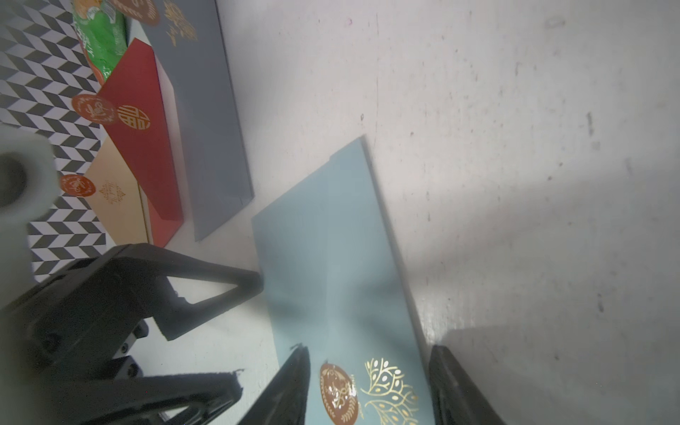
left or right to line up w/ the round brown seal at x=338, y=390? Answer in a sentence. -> Pretty sure it's left.
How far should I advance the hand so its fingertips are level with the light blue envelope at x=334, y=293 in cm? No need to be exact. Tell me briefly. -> Around 3 cm forward.
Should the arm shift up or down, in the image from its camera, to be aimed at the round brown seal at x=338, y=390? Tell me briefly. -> Down.
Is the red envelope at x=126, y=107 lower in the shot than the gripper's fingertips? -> No.
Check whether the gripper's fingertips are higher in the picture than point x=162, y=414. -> Yes.
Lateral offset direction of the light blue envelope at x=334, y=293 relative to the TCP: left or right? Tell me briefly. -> My answer: left.
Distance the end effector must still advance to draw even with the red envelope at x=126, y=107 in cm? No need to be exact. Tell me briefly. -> About 20 cm.
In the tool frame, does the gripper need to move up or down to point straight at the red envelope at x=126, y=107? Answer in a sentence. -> You'd move up.
